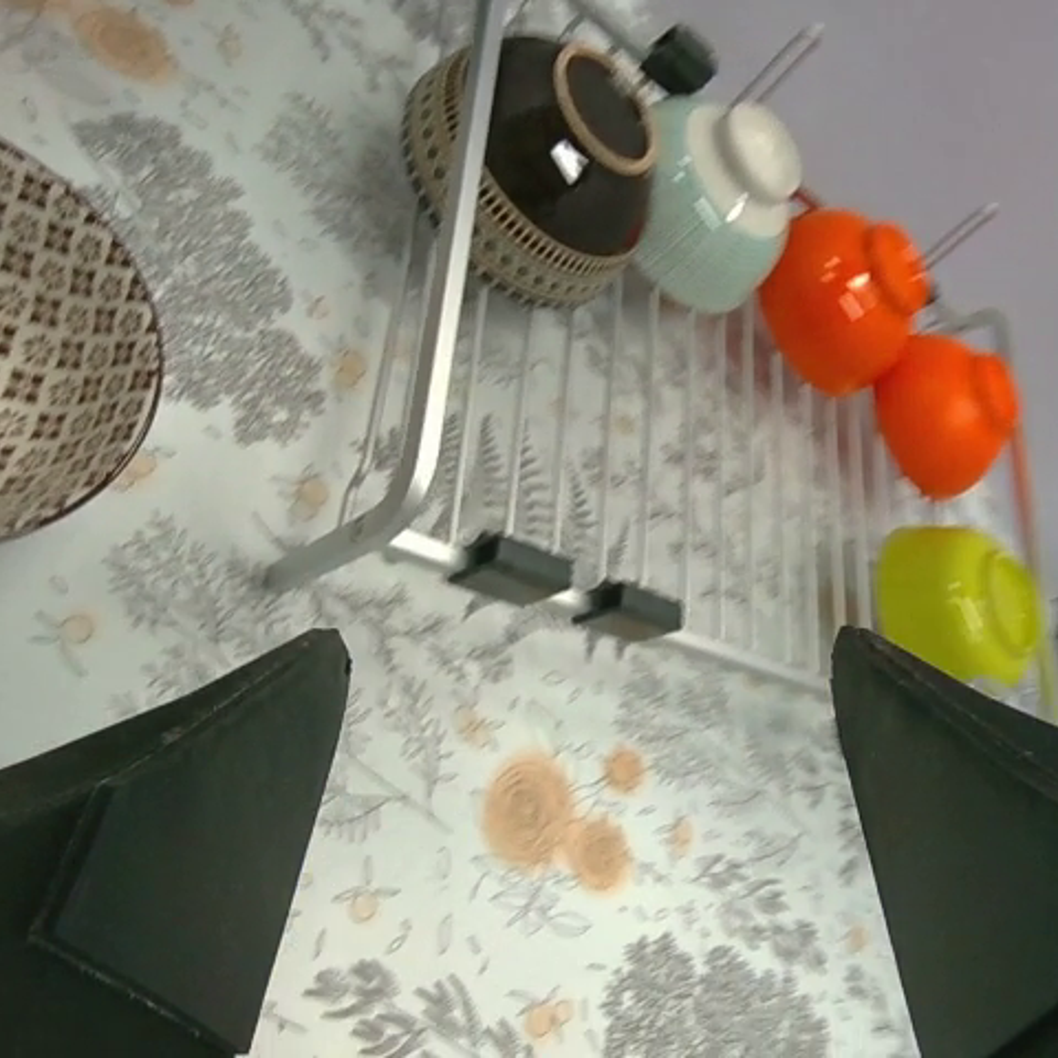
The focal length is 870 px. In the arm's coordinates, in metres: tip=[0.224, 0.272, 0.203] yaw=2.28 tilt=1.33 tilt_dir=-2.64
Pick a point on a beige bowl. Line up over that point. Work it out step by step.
Beige bowl: pixel (25, 329)
Where the gripper would land: (228, 759)
Gap right in the picture ≈ -0.087 m
Gap up in the picture ≈ 0.114 m
Picture right, in the arm's axes = (cos(yaw), sin(yaw)) = (cos(2.28), sin(2.28)) = (-0.651, 0.759)
Picture up, in the arm's axes = (-sin(yaw), cos(yaw)) = (-0.759, -0.651)
Move = gap right * picture right + gap up * picture up = -0.087 * (-0.651, 0.759) + 0.114 * (-0.759, -0.651) = (-0.030, -0.140) m
New position = tip + move = (0.224, 0.272) + (-0.030, -0.140) = (0.194, 0.132) m
Length of the move = sqrt((-0.030)^2 + (-0.140)^2) = 0.143 m
Lined up to begin with (within 0.02 m)? 0.143 >= 0.02, so no
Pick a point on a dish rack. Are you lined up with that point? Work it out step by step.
Dish rack: pixel (706, 505)
Where the gripper would land: (228, 759)
Gap right in the picture ≈ 0.232 m
Gap up in the picture ≈ 0.155 m
Picture right, in the arm's axes = (cos(yaw), sin(yaw)) = (cos(2.28), sin(2.28)) = (-0.651, 0.759)
Picture up, in the arm's axes = (-sin(yaw), cos(yaw)) = (-0.759, -0.651)
Move = gap right * picture right + gap up * picture up = 0.232 * (-0.651, 0.759) + 0.155 * (-0.759, -0.651) = (-0.269, 0.075) m
New position = tip + move = (0.224, 0.272) + (-0.269, 0.075) = (-0.045, 0.347) m
Length of the move = sqrt((-0.269)^2 + 0.075^2) = 0.279 m
Lined up (within 0.02 m)? 0.279 >= 0.02, so no
